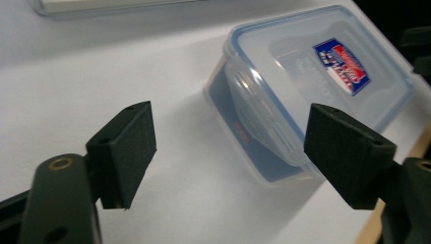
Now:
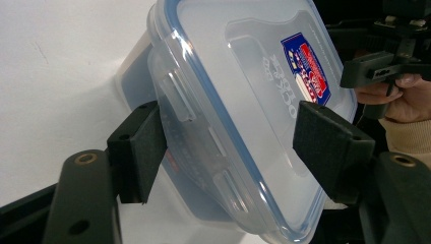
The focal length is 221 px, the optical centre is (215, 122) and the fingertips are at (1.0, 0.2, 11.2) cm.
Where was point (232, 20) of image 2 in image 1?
[273, 40]
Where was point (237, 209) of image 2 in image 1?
[286, 151]
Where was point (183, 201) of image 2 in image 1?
[254, 167]
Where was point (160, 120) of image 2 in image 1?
[233, 106]
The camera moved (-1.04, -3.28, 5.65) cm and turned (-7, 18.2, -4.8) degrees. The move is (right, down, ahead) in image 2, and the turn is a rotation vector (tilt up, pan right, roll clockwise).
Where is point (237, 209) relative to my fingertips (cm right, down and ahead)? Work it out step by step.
Match in image 1: (286, 151)
Lens distortion: small
Corrected for the turn = (286, 151) rotated by (7, -18.2, 4.8) degrees = (212, 126)
Disparity in y = 126 - 209 = -83 px
Pixels from centre = 126 - 122 = 4 px
Depth = (focal length * move down - pixels from centre * move ahead) / disparity = (221 * (-3.28) - 4 * 5.65) / (-83) = (-724.88 - 22.6) / (-83) = -747.48 / (-83) = 9.0 cm
Right of the camera = (x - centre x) * depth / focal length = (237 - 215) * 9.0 / 221 = 0.9 cm
Down from the camera = (y - centre y) * depth / focal length = (209 - 122) * 9.0 / 221 = 3.5 cm
From the fingertips = (right, down, depth) - fingertips = (0.9, 3.5, 9.0) - (1.0, 0.2, 11.2) = (-0.1, 3.3, -2.2) cm
Between the fingers? no
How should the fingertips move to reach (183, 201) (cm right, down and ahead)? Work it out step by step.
Match in image 1: (254, 167)
Lens distortion: small
Corrected for the turn = (254, 167) rotated by (7, -18.2, 4.8) degrees = (180, 139)
Disparity in y = 139 - 201 = -62 px
Pixels from centre = 139 - 122 = 17 px
Depth = (focal length * move down - pixels from centre * move ahead) / disparity = (221 * (-3.28) - 17 * 5.65) / (-62) = (-724.88 - 96.05) / (-62) = -820.93 / (-62) = 13.2 cm
Right of the camera = (x - centre x) * depth / focal length = (183 - 215) * 13.2 / 221 = -1.9 cm
Down from the camera = (y - centre y) * depth / focal length = (201 - 122) * 13.2 / 221 = 4.7 cm
From the fingertips = (right, down, depth) - fingertips = (-1.9, 4.7, 13.2) - (1.0, 0.2, 11.2) = (-2.9, 4.5, 2.0) cm
Between the fingers? no
